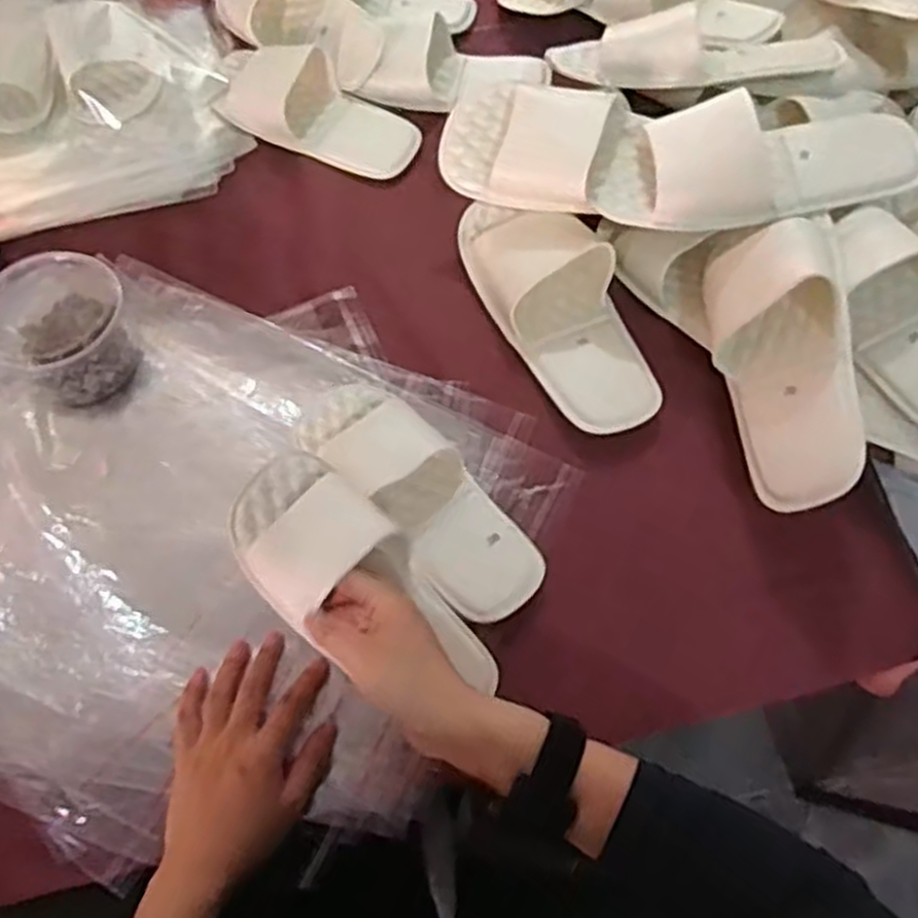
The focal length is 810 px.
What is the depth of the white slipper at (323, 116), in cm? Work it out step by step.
Edges: (241, 66), (410, 164)
Physical span across the line of sight: about 20.0 cm
Span in the image = sqrt((410 - 241)^2 + (164 - 66)^2) = 195 px
Depth = focal length * physical span / span in the image = 810 * 20.0 / 195 = 83.1 cm
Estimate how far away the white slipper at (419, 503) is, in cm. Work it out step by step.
Edges: (328, 393), (526, 604)
Physical span across the line of sight: about 22.4 cm
Span in the image = sqrt((526 - 328)^2 + (604 - 393)^2) = 289 px
Depth = focal length * physical span / span in the image = 810 * 22.4 / 289 = 62.8 cm
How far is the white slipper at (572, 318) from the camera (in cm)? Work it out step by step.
Edges: (479, 202), (609, 435)
Physical span across the line of sight: about 23.5 cm
Span in the image = sqrt((609 - 479)^2 + (435 - 202)^2) = 267 px
Depth = focal length * physical span / span in the image = 810 * 23.5 / 267 = 71.3 cm
